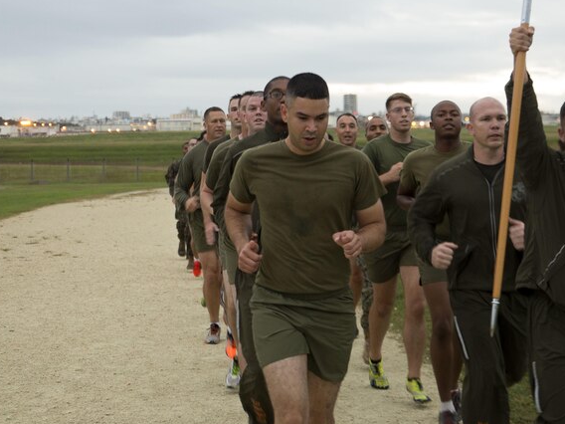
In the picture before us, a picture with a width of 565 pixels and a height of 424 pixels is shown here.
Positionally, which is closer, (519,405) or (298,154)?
(298,154)

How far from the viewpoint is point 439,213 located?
5603 mm

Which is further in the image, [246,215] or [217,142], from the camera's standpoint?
[217,142]

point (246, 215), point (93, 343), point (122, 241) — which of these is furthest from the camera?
point (122, 241)

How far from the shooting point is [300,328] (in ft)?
14.9

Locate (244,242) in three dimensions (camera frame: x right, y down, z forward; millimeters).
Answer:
(-237, 185, 4856)

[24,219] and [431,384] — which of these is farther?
[24,219]

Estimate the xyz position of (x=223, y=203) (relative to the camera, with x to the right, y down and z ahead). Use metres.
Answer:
(-0.50, -0.07, 6.66)

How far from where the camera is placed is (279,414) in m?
4.35

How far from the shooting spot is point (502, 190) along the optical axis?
509 centimetres

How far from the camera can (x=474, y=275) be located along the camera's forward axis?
539cm

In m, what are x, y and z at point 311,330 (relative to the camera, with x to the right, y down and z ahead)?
(0.17, 0.68, 4.56)

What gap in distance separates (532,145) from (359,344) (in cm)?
530

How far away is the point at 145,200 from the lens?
32.6 metres

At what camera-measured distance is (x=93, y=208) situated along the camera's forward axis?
2894 cm

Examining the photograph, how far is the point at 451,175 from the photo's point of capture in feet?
18.3

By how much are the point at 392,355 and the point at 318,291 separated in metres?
4.65

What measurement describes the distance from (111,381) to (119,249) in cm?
1044

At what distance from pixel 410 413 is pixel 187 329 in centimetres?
400

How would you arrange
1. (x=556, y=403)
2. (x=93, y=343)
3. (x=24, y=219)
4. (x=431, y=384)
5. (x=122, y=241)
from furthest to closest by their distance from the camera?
(x=24, y=219)
(x=122, y=241)
(x=93, y=343)
(x=431, y=384)
(x=556, y=403)

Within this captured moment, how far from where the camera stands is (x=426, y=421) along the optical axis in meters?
6.68

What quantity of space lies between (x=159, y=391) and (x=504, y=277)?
3647 mm

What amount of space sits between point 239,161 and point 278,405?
57.4 inches
